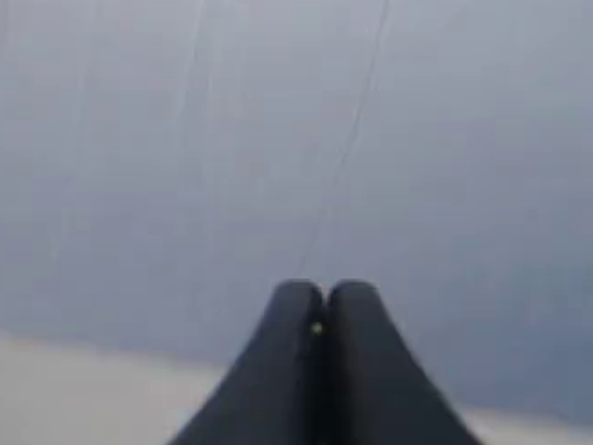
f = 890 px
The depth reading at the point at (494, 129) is 0.745 m.
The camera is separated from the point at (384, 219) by 0.771 m.
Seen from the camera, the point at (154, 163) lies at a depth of 0.773 m.
